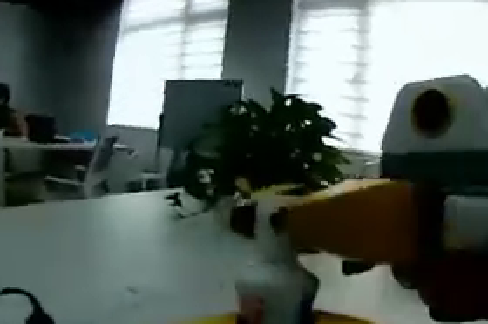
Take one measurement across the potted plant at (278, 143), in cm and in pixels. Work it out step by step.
Real size ≈ 39.7 cm
Edges: (185, 163), (331, 133)
Apparent size = sqrt((331 - 185)^2 + (163 - 133)^2) = 149 px
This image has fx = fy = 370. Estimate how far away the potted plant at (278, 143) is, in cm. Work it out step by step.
Distance from the camera = focal length * real size / apparent size = 370 * 39.7 / 149 = 98.6 cm
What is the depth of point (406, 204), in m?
0.104
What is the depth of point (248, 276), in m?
0.100
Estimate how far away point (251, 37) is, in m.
2.940
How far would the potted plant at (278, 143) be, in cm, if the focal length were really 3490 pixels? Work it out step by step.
Distance from the camera = focal length * real size / apparent size = 3490 * 39.7 / 149 = 929.9 cm
